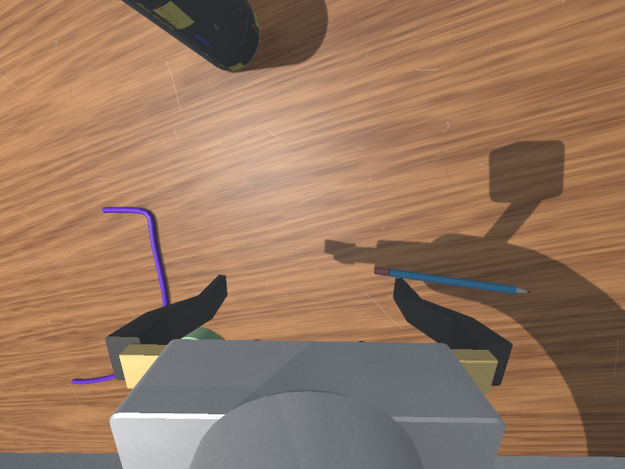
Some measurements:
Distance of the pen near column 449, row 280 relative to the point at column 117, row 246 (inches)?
Around 14.0 in, point to point.
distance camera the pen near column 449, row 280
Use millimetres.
222 mm or so.
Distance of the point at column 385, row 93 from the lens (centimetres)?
Estimated at 19.9 cm.
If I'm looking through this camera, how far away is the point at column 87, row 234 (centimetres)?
Depth: 29.0 cm.
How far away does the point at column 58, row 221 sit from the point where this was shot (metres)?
Roughly 0.292 m from the viewpoint.
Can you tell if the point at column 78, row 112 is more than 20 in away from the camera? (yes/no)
no
